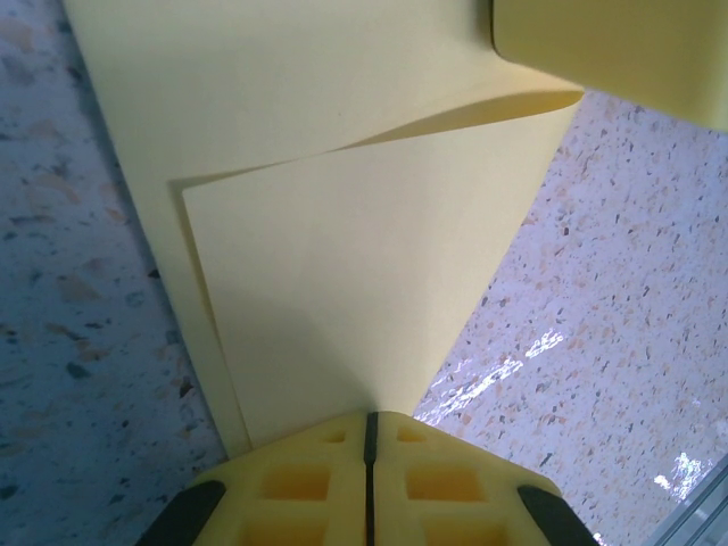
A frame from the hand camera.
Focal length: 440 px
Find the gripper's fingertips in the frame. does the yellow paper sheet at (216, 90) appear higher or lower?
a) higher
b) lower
a
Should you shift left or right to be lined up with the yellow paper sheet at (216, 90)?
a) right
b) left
b
